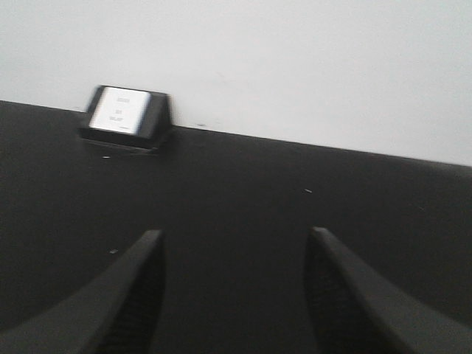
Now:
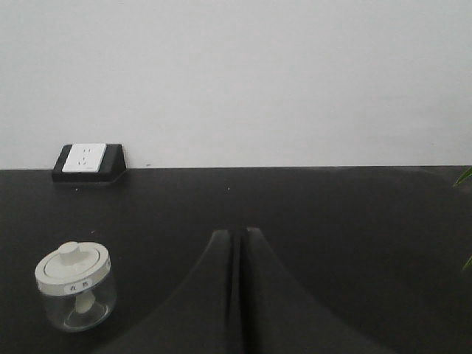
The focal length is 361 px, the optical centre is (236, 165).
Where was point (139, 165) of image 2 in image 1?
[189, 123]
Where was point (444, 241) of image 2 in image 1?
out of view
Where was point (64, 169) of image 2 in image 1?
[94, 125]
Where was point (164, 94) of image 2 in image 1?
[231, 31]
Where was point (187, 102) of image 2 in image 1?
[264, 48]
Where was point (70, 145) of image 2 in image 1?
[105, 88]
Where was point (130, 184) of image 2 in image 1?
[176, 157]
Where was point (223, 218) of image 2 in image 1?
[299, 258]
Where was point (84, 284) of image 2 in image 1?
out of view
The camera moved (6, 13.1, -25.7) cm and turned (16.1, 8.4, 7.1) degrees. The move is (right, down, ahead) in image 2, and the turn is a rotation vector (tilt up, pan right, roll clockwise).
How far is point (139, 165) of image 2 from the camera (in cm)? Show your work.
In image 1: (189, 123)
Lens distortion: small
Corrected for the turn = (189, 123) rotated by (-16.1, -8.4, -7.1) degrees = (134, 235)
Disparity in y = 235 − 165 = 70 px
Pixels from centre = 235 − 165 = 70 px
Depth = (focal length × move down − pixels from centre × move ahead) ÷ disparity = (361 × 13.1 − 70 × (-25.7)) ÷ 70 = (4729.1 − (-1799)) ÷ 70 = 6528.1 ÷ 70 = 93.3 cm
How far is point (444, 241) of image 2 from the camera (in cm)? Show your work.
In image 1: out of view, so can't triangulate
Depth ≈ 57.0 cm
